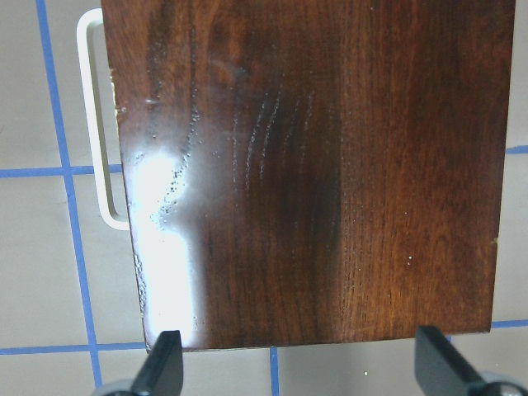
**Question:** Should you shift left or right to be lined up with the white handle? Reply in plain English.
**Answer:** To center on the white handle, the arm must translate left.

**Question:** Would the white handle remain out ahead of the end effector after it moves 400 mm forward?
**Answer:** nope

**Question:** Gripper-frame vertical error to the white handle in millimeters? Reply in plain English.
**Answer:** The vertical component of the white handle's offset from the gripper axis, in the wrist image, is 185 mm up.

